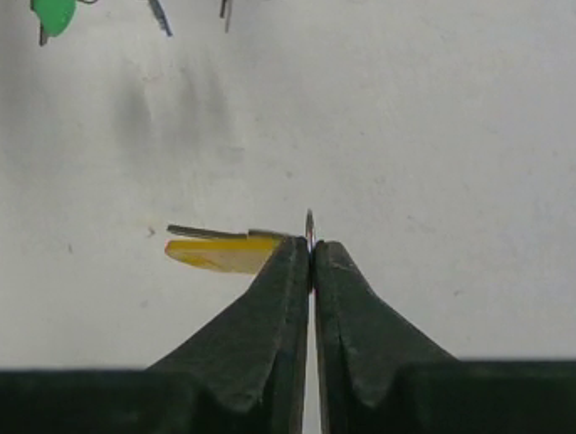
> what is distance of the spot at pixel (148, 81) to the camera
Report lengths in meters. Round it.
0.45 metres
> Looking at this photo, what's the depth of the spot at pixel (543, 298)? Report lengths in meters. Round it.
0.50 metres
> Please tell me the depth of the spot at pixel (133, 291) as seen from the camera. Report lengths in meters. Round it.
0.43 metres
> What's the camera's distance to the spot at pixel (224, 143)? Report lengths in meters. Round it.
0.45 metres
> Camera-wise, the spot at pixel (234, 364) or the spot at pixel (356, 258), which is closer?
The spot at pixel (234, 364)
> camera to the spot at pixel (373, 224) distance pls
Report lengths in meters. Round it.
0.48 metres
